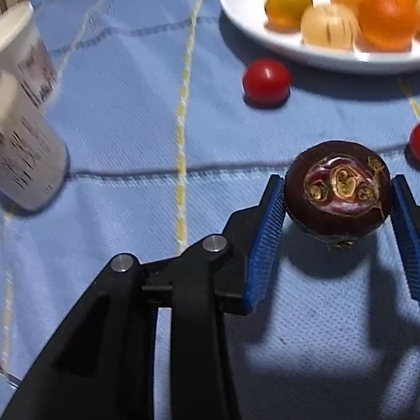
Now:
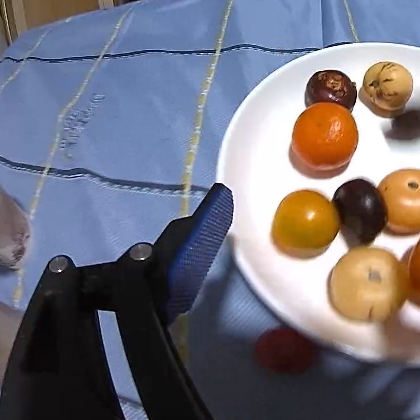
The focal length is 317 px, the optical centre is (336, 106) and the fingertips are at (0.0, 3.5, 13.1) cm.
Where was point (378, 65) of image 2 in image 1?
out of view
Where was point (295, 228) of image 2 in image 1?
[278, 2]
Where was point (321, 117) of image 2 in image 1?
out of view
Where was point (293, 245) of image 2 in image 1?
[275, 14]
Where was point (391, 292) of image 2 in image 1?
[341, 18]
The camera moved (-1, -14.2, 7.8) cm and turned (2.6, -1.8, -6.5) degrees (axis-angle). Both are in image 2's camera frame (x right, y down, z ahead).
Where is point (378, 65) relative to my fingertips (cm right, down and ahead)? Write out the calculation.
Match in image 1: out of view, so can't triangulate
Estimated depth ≈ 25.4 cm
Right of the camera ≈ 3.5 cm
Down from the camera ≈ -3.4 cm
From the fingertips = (right, down, depth) − fingertips = (3.5, -3.4, 25.4) − (0.0, 3.5, 13.1) = (3.5, -6.9, 12.3) cm
Between the fingers? no
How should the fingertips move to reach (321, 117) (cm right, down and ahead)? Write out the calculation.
Match in image 1: out of view, so can't triangulate
Estimated depth ≈ 20.4 cm
Right of the camera = (x − centre x) × depth ÷ focal length = (321 − 336) × 20.4 ÷ 317 = -1.0 cm
Down from the camera = (y − centre y) × depth ÷ focal length = (117 − 106) × 20.4 ÷ 317 = 0.7 cm
From the fingertips = (right, down, depth) − fingertips = (-1.0, 0.7, 20.4) − (0.0, 3.5, 13.1) = (-1.0, -2.8, 7.3) cm
Between the fingers? no
